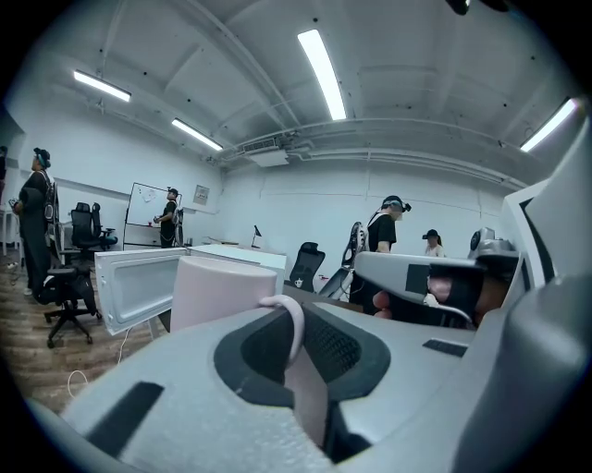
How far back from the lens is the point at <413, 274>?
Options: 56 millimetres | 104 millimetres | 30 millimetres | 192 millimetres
104 millimetres
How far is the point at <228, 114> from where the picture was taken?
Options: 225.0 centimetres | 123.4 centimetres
225.0 centimetres
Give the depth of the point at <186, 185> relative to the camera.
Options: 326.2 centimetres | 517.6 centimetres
326.2 centimetres
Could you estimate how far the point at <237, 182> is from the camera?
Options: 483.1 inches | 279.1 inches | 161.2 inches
161.2 inches
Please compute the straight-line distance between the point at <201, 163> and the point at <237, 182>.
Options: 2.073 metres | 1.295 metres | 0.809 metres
1.295 metres
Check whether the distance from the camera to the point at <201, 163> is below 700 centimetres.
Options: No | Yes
Yes
